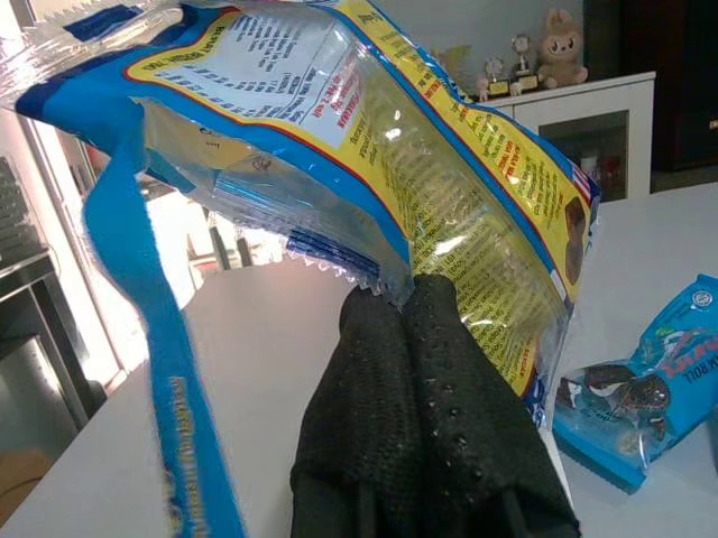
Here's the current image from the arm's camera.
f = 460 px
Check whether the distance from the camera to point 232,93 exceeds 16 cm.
No

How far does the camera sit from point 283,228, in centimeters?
Somewhere near 9.3 cm.

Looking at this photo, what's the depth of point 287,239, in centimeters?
That's 9.6 cm.

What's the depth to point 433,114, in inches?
Looks like 4.7 in.

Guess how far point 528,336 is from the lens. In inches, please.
I'd estimate 4.7 in.

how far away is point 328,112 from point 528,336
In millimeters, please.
Best guess: 74 mm.

